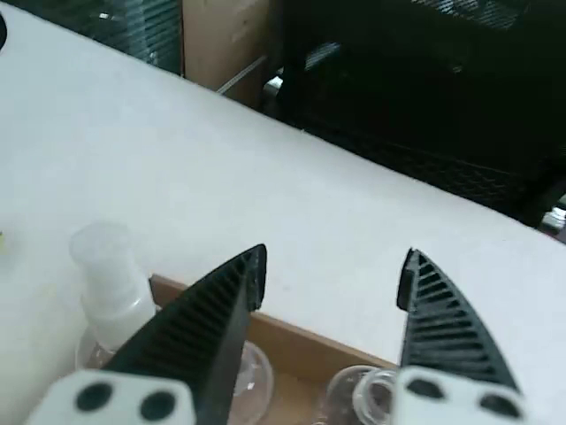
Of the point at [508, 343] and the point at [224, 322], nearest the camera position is the point at [224, 322].
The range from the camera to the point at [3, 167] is 13.1 in.
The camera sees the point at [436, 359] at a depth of 3.3 in.
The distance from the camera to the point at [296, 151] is 16.2 in.
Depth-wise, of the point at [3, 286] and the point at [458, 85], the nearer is the point at [3, 286].
